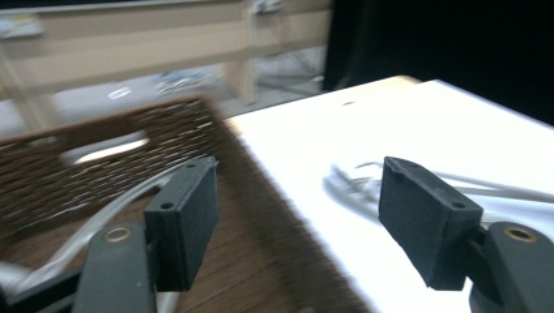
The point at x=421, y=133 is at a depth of 51.1 cm.
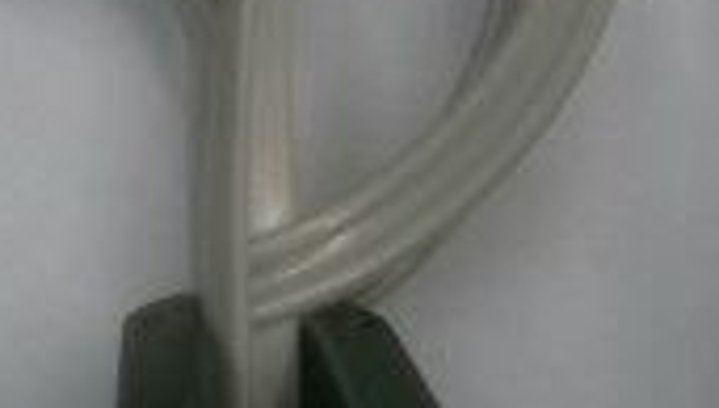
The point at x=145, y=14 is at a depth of 12.7 cm.
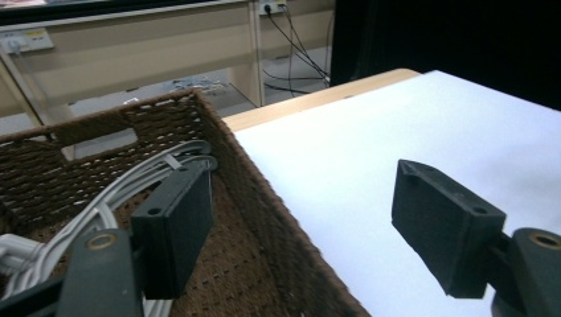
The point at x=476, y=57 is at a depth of 104.1 cm.
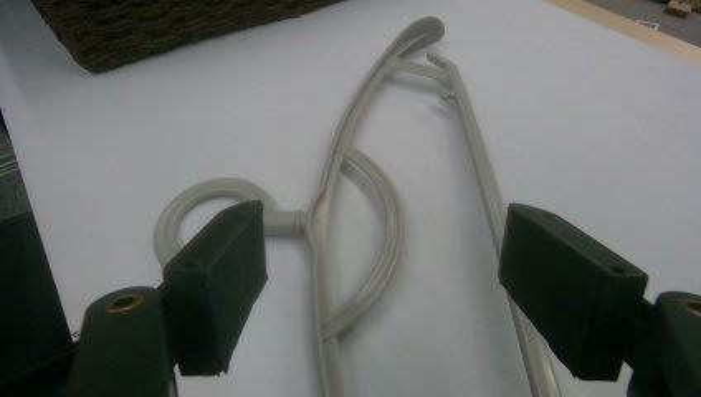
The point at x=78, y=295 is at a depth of 17.5 cm.
